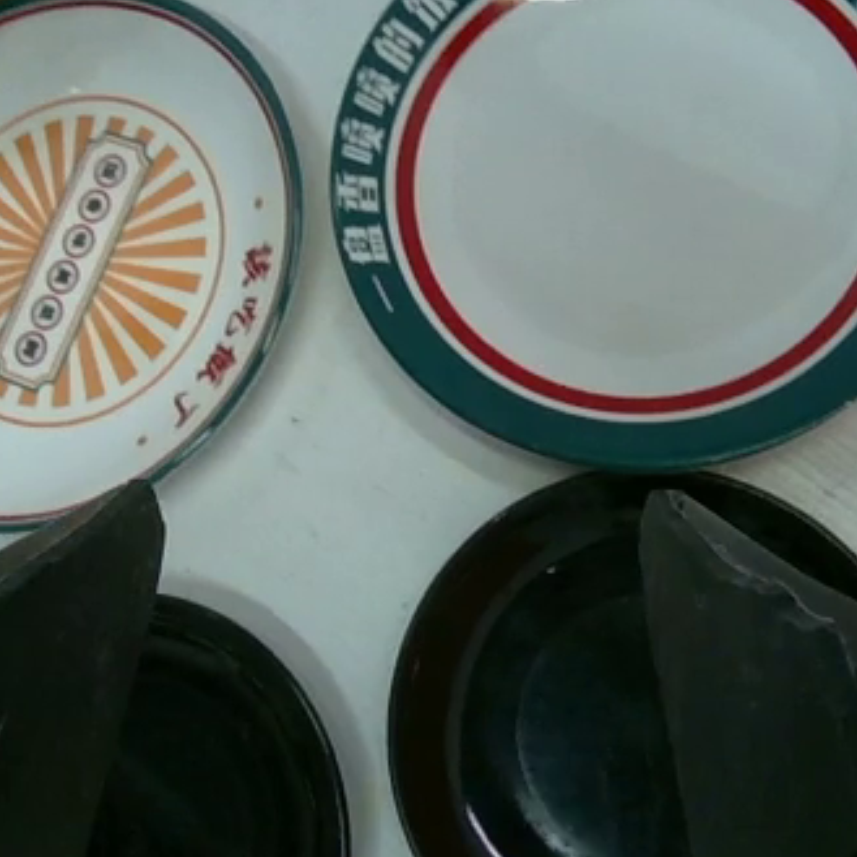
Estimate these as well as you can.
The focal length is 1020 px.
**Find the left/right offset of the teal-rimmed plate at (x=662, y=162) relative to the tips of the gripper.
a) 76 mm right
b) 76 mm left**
a

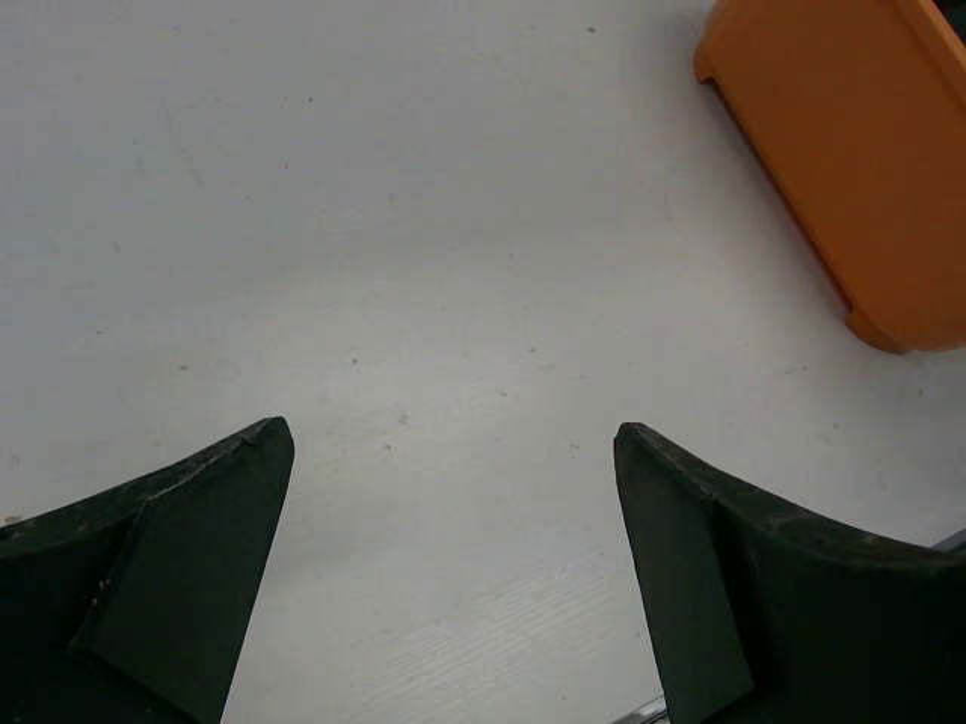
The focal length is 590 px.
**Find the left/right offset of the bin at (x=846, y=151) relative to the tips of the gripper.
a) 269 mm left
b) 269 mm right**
b

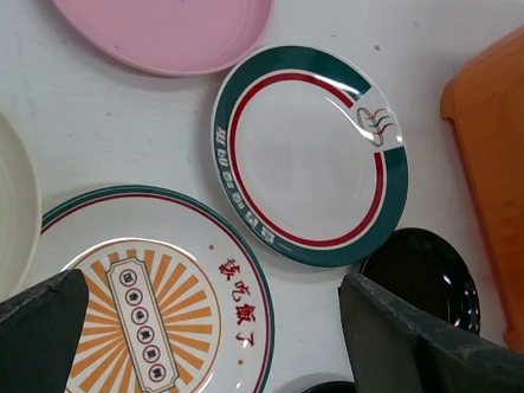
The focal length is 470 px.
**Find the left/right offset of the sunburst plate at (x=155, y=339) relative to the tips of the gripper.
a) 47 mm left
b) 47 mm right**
a

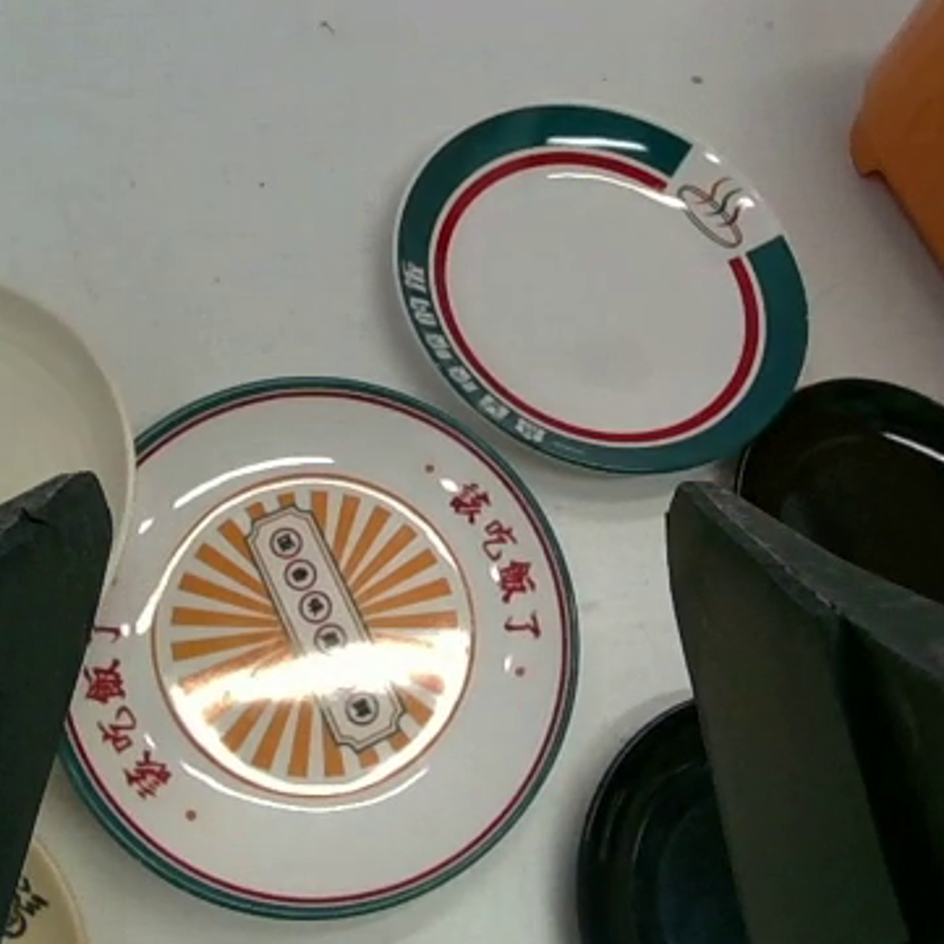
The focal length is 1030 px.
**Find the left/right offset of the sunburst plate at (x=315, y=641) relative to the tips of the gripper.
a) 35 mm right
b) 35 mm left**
b

